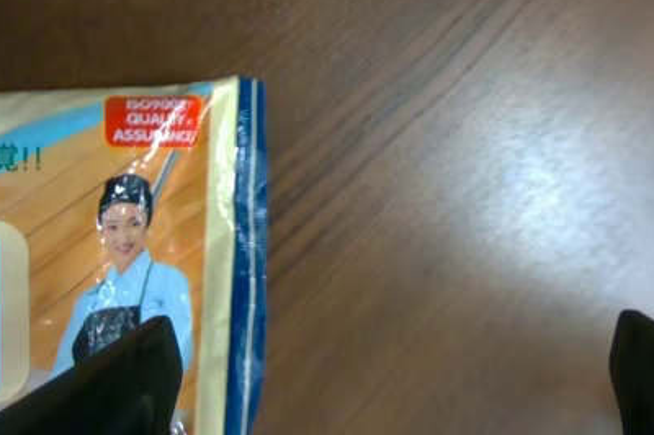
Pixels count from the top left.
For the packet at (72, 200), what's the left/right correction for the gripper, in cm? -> Just about 9.3 cm left.
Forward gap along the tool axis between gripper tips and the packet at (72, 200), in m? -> Something like 0.060 m.
